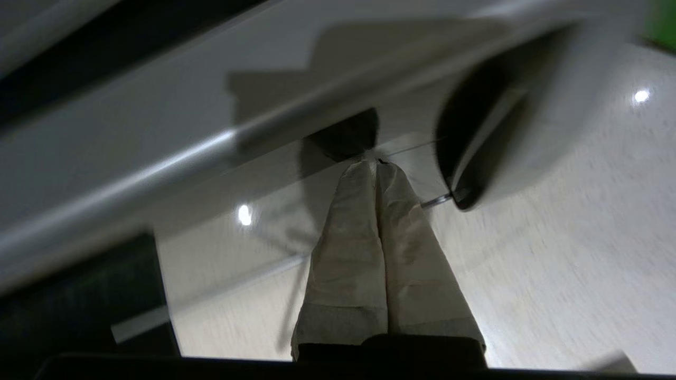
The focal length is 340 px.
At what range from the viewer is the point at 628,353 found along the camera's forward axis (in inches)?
10.57

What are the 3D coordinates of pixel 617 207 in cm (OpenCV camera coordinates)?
(23.9, 1.4, 28.7)

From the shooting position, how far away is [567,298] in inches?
11.19

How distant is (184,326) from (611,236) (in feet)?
1.36

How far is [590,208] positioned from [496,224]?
0.260 feet

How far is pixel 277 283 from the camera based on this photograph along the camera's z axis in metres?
0.34

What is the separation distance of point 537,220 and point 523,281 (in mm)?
55

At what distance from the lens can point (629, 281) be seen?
0.28 metres

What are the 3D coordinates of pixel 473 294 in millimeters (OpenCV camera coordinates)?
(121, 93, 302)

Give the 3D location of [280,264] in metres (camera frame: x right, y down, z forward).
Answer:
(-0.058, 0.073, 0.334)

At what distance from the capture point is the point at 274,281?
34.1 cm

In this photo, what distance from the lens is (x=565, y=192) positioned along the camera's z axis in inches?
11.75

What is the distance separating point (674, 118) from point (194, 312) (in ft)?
1.60

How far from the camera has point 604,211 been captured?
0.29 metres

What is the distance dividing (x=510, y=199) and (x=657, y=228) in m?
0.12

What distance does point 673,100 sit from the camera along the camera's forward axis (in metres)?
0.29

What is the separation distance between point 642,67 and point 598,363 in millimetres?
262

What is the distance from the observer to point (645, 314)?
271 millimetres
